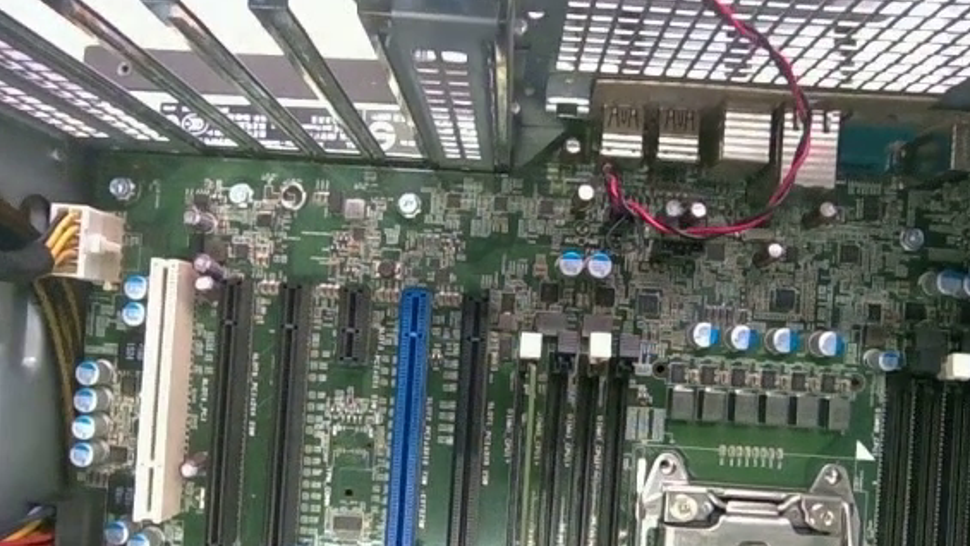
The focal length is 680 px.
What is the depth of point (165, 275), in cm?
21.9
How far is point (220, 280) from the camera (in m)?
0.229
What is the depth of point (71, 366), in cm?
22.9
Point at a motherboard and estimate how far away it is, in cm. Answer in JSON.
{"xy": [388, 380], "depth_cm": 23.1}
